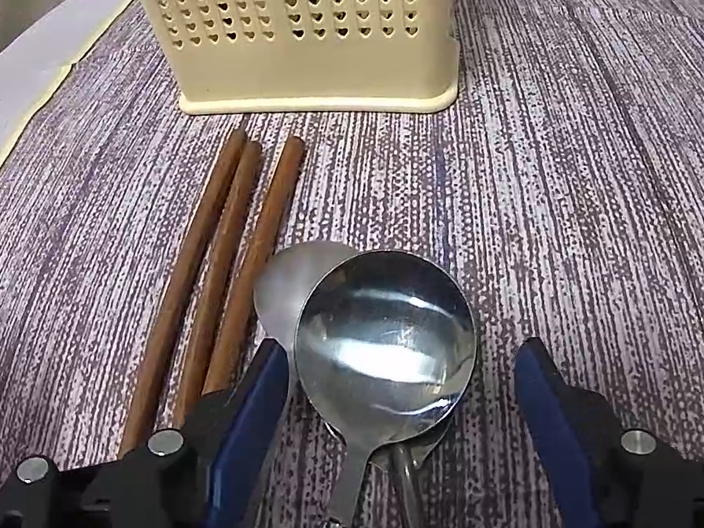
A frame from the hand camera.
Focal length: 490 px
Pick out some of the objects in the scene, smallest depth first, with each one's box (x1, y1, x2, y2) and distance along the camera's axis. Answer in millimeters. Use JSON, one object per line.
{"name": "brown wooden chopstick", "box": [173, 142, 262, 426], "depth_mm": 133}
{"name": "brown wooden chopstick", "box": [203, 135, 305, 392], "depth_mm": 135}

